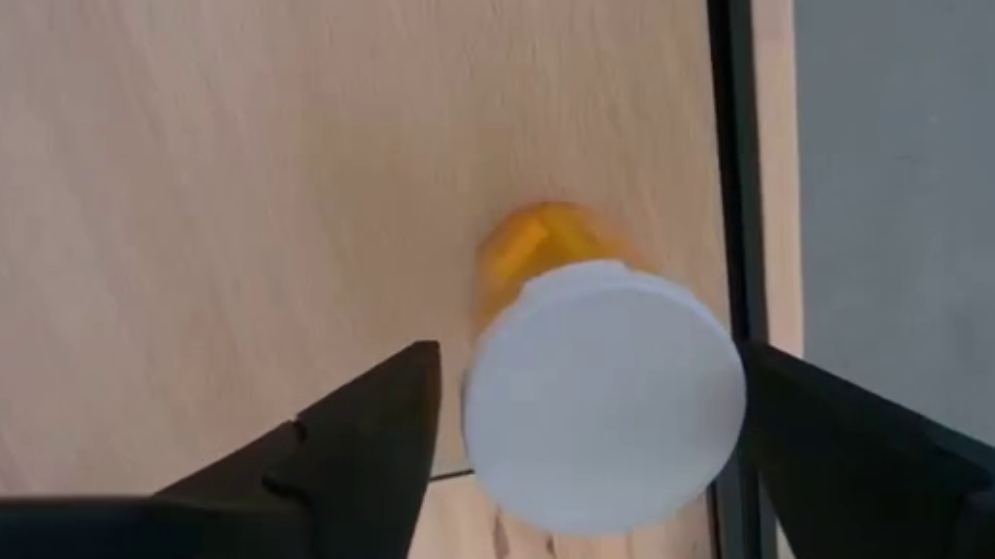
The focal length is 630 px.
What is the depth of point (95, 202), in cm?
14.6
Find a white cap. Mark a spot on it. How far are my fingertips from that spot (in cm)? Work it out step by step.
Where the fingertips would meet: at (599, 365), depth ~ 10.9 cm
White cap: at (602, 387), depth ~ 9.5 cm
Ahead = object depth - fingertip depth = 9.5 - 10.9 = -1.4 cm
Right of the fingertips ~ -0.1 cm
Down from the fingertips ~ 0.1 cm
Total distance = sqrt(ahead**2 + right**2 + down**2) = sqrt((-1.4)**2 + (-0.1)**2 + 0.1**2) = 1.4 cm
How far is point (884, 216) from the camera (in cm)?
111.0
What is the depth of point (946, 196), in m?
1.114
